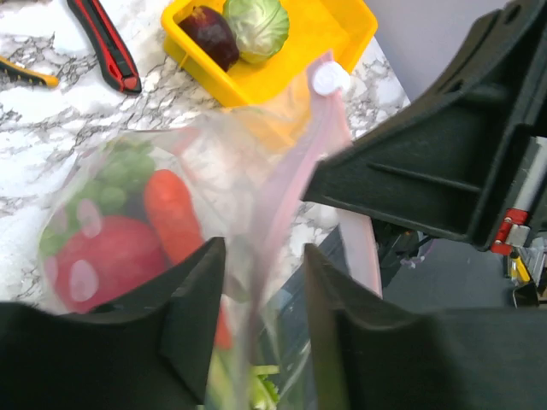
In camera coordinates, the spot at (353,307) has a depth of 3.1 in.
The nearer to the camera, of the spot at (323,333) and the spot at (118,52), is the spot at (323,333).
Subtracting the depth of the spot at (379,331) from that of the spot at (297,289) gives 18.4 in.
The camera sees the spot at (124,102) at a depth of 16.1 in.
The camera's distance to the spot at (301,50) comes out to 23.4 in.
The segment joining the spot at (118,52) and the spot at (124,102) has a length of 2.3 in.
